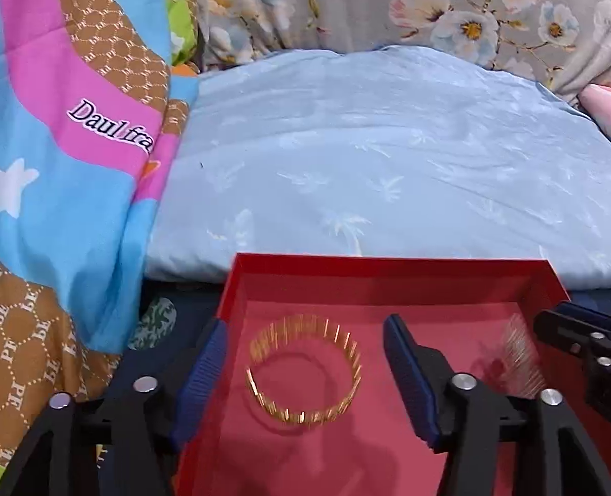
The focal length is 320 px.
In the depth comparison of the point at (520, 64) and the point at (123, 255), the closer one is the point at (123, 255).
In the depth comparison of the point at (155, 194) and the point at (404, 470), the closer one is the point at (404, 470).
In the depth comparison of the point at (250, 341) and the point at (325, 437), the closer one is the point at (325, 437).
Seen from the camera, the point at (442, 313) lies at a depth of 22 cm.
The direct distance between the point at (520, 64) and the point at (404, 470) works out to 110 cm.
